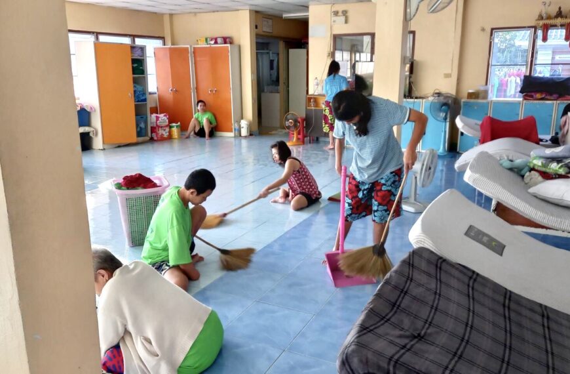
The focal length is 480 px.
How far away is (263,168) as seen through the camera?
6719 mm

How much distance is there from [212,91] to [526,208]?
27.1ft

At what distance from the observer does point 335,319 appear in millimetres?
2674

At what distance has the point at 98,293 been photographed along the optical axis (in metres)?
2.13

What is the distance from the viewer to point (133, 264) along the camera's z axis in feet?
6.82

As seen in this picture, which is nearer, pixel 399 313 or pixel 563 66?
pixel 399 313

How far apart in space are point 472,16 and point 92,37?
22.2 feet

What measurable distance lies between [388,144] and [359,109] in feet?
1.16

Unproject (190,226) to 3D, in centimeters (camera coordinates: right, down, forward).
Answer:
(-62, 26, 315)

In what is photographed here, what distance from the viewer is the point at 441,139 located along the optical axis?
795cm

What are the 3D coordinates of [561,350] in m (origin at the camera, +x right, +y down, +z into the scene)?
(0.87, 0.51, 1.50)

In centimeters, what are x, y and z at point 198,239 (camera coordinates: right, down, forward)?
(-65, 39, 356)

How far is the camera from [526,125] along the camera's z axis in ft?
16.1

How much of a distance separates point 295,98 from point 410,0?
21.7ft

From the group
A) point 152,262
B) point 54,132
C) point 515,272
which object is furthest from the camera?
point 152,262

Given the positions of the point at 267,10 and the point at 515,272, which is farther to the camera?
the point at 267,10

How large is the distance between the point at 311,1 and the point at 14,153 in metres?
8.41

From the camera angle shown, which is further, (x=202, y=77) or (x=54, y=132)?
(x=202, y=77)

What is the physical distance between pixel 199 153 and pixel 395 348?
283 inches

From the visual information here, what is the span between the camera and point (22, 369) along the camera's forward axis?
1069mm

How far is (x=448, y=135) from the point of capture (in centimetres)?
808

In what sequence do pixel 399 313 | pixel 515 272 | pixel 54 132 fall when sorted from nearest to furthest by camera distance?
pixel 54 132 < pixel 399 313 < pixel 515 272

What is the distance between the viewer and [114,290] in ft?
6.37
